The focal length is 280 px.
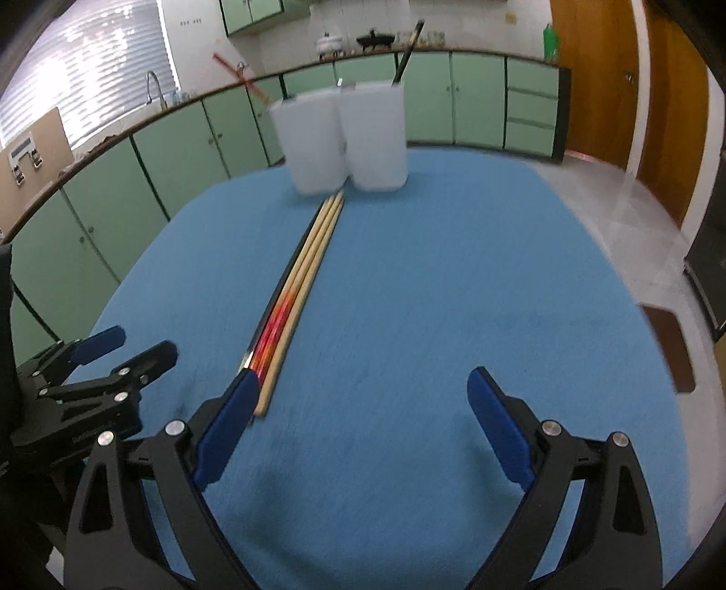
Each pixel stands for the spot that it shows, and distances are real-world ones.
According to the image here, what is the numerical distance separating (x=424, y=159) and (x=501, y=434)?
36.7cm

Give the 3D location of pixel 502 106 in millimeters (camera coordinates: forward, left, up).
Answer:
(1355, -919, 1258)

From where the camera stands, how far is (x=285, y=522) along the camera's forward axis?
0.321 ft

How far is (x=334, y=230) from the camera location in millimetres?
254

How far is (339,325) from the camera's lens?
178 mm

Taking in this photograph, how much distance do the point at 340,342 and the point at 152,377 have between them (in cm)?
11.8

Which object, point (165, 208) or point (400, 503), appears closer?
point (400, 503)

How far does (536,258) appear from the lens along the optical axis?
0.195 meters

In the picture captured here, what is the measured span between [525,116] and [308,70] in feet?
5.217

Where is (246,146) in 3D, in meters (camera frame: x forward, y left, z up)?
(1.538, 0.786, 1.001)

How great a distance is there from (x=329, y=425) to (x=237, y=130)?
189.8 centimetres

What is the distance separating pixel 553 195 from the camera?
0.264 metres

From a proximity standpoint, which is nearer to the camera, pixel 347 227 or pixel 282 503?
pixel 282 503

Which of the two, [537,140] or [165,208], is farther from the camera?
[537,140]

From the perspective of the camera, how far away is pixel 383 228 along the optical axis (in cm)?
24.5

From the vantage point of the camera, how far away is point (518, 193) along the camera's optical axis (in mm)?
270

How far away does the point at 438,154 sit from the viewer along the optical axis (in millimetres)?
363
